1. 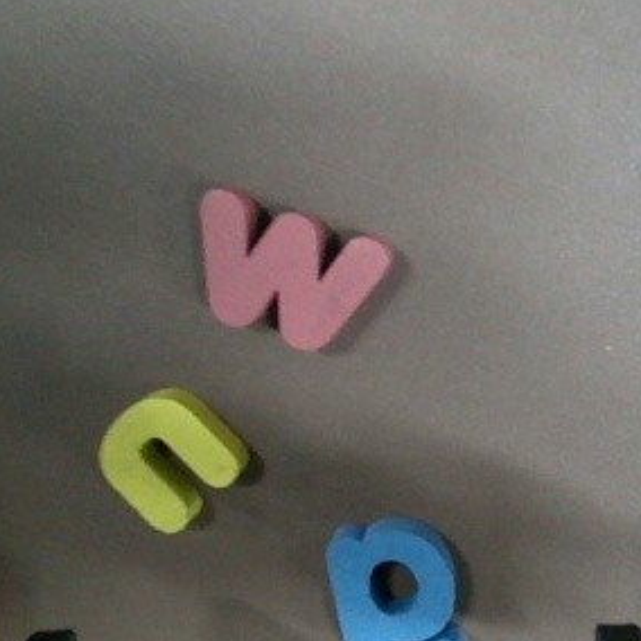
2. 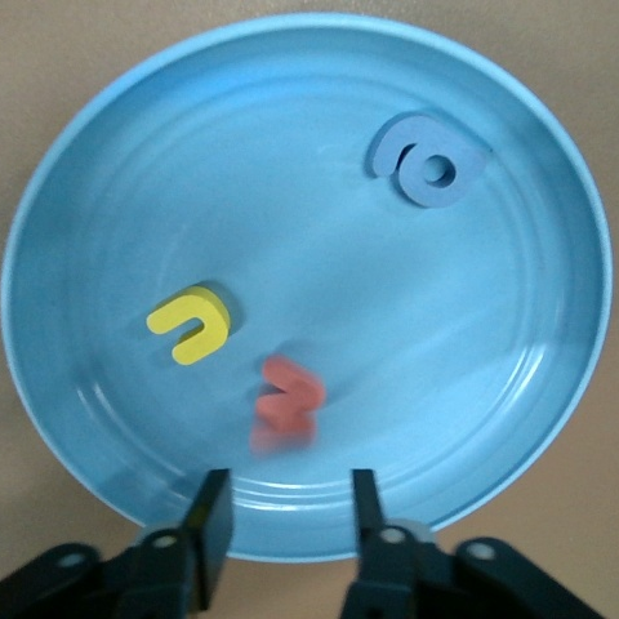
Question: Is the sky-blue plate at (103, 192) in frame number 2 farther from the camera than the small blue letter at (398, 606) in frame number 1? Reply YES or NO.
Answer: NO

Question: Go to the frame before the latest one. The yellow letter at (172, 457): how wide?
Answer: About 25 mm

